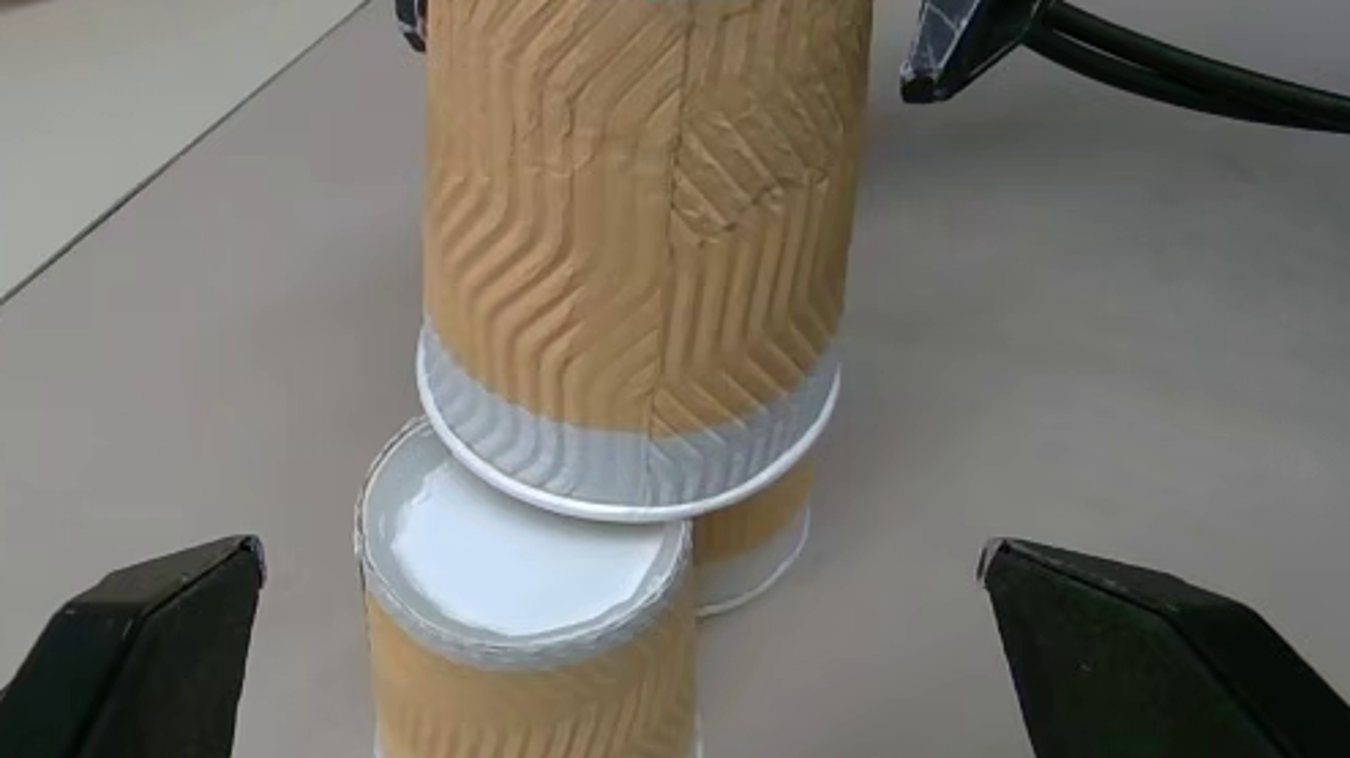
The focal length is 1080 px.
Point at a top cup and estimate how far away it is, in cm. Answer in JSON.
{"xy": [647, 83], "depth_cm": 11.4}
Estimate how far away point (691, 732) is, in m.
0.206
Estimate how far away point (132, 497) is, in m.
0.276
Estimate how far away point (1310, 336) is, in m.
0.293
